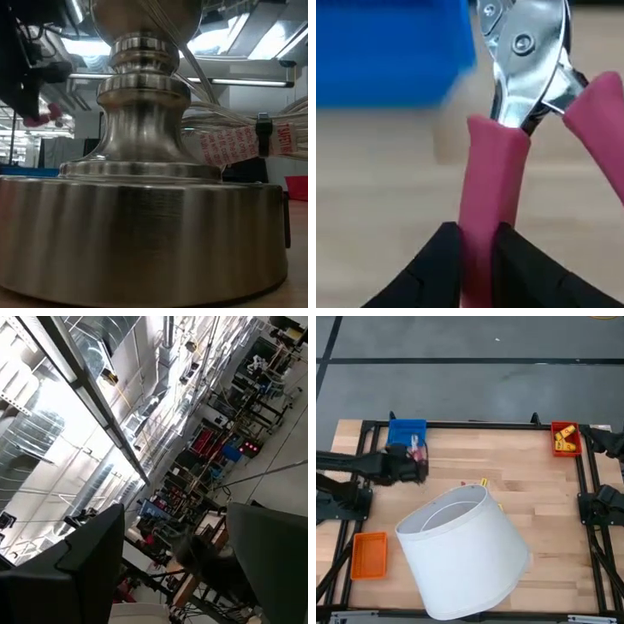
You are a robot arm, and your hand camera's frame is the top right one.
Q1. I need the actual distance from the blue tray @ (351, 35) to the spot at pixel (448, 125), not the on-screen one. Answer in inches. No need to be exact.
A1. 4 in

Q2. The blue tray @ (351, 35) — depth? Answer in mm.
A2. About 296 mm.

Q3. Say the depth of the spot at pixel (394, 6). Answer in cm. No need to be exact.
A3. 31 cm, roughly.

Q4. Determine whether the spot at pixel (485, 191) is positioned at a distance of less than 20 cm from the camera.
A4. yep

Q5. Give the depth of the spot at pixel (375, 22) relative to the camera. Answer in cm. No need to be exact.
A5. Estimated at 30 cm.

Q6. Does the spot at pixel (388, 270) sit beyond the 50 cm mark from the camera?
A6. nope

